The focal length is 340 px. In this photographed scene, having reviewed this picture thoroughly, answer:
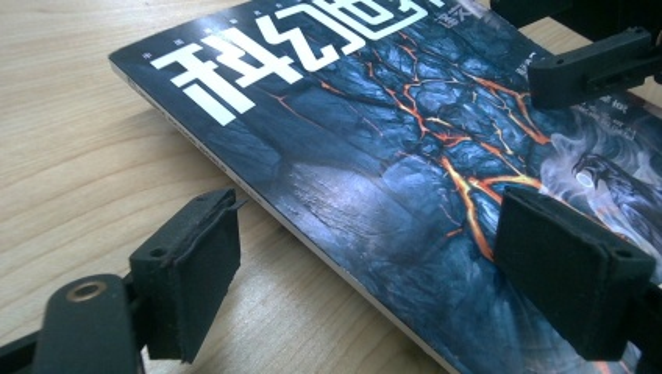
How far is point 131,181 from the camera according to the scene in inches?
4.83

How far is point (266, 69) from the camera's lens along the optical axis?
0.12 metres

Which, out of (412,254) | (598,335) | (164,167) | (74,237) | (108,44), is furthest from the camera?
(108,44)

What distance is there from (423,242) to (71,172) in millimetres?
122

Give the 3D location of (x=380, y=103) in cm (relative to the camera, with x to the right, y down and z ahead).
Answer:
(1.7, -2.9, 11.9)

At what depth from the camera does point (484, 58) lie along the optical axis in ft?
0.55

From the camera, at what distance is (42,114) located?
5.14 inches

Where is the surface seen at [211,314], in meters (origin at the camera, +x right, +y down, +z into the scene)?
(-0.026, 0.028, 0.074)

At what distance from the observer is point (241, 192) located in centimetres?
12.7

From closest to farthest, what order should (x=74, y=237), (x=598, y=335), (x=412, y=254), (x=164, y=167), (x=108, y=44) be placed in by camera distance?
(x=598, y=335)
(x=412, y=254)
(x=74, y=237)
(x=164, y=167)
(x=108, y=44)

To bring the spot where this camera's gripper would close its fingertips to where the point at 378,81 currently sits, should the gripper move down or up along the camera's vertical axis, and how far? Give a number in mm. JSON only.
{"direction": "up", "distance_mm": 49}

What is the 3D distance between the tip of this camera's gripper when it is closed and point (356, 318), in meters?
0.04

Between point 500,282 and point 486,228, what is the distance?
0.01 meters

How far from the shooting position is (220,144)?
93 mm

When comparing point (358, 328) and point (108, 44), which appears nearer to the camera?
point (358, 328)

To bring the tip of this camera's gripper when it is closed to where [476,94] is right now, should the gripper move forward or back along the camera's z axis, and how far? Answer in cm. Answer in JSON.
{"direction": "forward", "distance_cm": 3.7}

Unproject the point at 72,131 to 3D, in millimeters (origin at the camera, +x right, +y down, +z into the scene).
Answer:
(-100, -21, 129)

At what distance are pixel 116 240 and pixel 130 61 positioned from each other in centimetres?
5.7

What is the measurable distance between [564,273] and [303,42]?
116 millimetres

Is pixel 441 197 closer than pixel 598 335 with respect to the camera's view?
No

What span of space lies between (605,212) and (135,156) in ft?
0.55

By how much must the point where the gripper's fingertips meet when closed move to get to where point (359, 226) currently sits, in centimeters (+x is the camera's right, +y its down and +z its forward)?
(-0.3, 0.4, -2.6)

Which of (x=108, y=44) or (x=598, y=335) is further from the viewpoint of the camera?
(x=108, y=44)

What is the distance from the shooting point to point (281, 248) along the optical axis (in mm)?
121

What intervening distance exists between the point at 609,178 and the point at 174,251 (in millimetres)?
152

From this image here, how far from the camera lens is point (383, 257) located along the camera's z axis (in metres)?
0.08

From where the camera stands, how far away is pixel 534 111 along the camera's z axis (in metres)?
0.15
